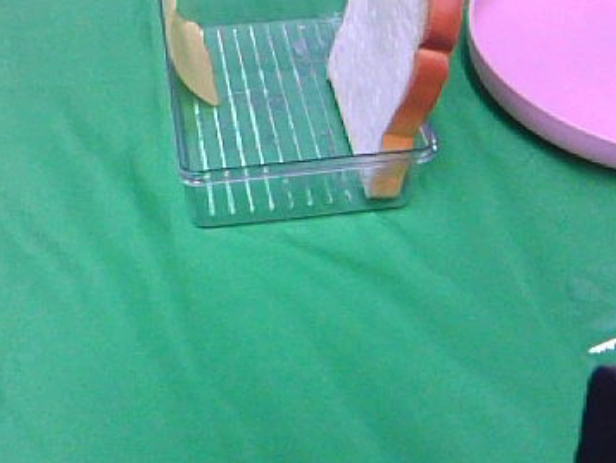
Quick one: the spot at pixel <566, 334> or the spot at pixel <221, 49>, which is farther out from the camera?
the spot at pixel <221, 49>
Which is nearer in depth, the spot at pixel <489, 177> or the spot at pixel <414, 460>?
the spot at pixel <414, 460>
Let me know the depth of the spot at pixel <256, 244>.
45.5 cm
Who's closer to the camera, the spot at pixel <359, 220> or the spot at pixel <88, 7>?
the spot at pixel <359, 220>
